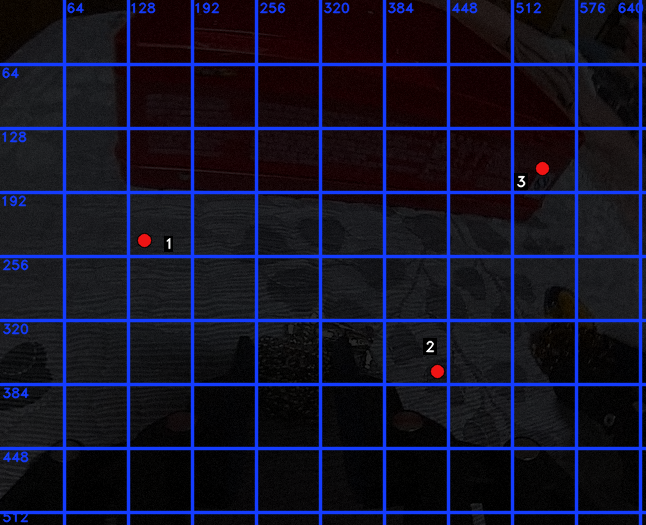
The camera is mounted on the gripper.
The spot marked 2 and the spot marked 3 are thirteen centimetres apart.
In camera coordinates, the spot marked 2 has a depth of fourteen centimetres.
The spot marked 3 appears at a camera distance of nineteen centimetres.
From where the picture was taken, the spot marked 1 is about fourteen centimetres away.
